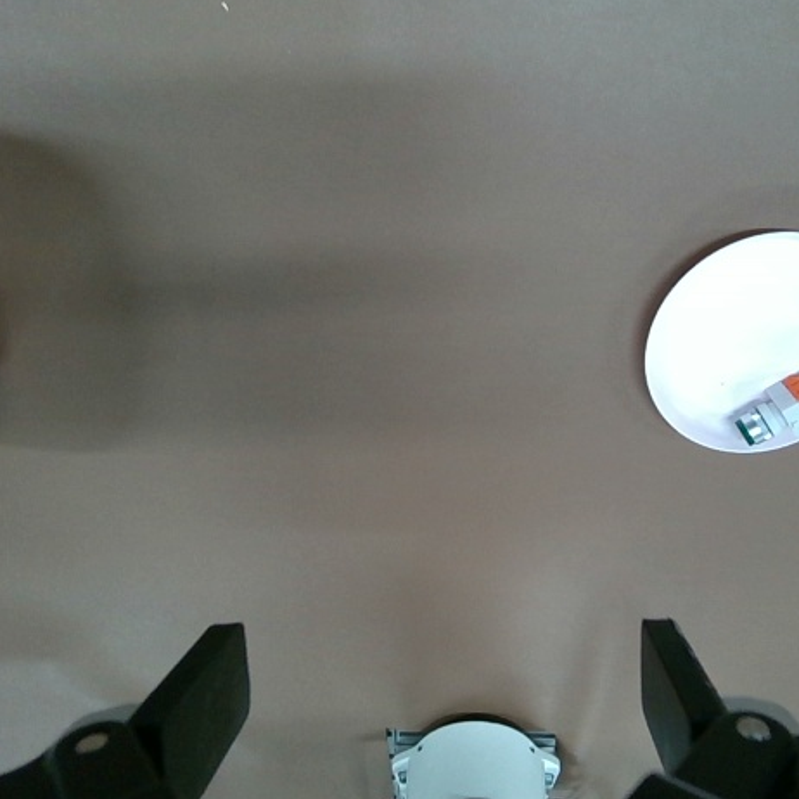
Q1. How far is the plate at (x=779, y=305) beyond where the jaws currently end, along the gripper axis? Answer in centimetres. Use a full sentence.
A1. The plate at (x=779, y=305) lies ahead of the gripper tips, along the gripper axis, by 36.0 centimetres.

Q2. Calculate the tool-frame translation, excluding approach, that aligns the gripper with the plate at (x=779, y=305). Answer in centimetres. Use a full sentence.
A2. The sideways and vertical offset from the gripper's axis to the plate at (x=779, y=305) is 23.8 centimetres right and 8.4 centimetres up.

